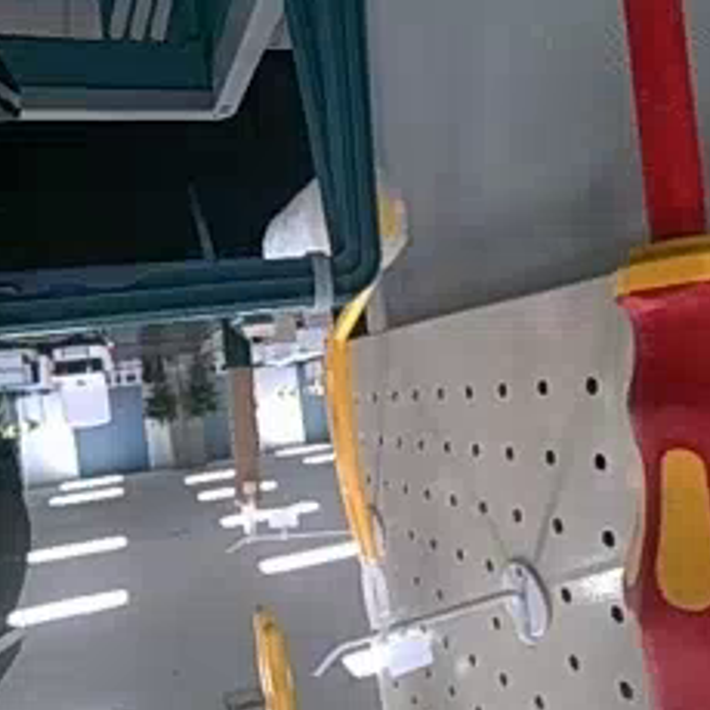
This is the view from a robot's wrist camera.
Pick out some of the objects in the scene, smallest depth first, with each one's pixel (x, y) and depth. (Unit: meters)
1. yellow plastic strip: [338, 356], 0.267 m
2. metal pegboard hook: [523, 594], 0.300 m

